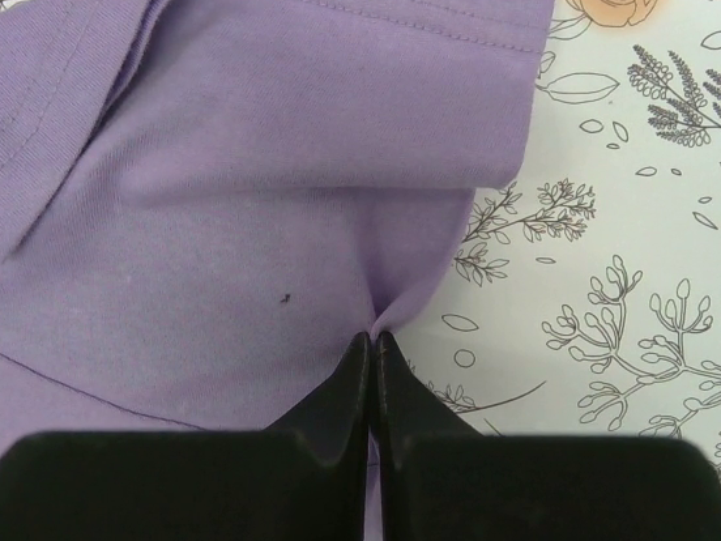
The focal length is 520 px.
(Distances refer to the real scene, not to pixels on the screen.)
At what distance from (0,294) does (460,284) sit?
0.129 m

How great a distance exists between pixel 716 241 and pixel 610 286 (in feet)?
0.114

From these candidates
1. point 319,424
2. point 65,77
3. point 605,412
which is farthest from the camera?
point 605,412

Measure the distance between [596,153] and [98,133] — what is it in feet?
0.450

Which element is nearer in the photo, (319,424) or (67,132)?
(319,424)

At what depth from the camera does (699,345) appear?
0.155 metres

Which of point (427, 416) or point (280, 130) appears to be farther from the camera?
point (280, 130)

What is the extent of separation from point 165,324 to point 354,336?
0.177 ft

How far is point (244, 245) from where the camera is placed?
0.472 feet

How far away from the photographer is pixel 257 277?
14.6 cm

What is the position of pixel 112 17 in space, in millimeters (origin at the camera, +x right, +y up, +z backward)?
(-62, 63, -131)

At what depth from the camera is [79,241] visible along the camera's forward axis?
142 millimetres

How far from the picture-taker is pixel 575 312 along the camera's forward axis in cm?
15.3

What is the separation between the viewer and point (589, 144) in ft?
0.477

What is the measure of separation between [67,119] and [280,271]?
0.067 meters

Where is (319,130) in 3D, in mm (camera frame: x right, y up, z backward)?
(-11, 37, -137)

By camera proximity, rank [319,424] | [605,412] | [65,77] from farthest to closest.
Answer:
1. [605,412]
2. [65,77]
3. [319,424]

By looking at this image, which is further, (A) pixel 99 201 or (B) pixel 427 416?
(A) pixel 99 201

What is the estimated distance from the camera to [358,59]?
13.6 cm

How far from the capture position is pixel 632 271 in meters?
0.151

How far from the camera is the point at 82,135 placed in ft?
0.447

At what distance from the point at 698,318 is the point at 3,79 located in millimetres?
208

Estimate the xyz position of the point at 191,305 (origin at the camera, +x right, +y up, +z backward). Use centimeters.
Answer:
(-4.8, -1.0, -14.6)
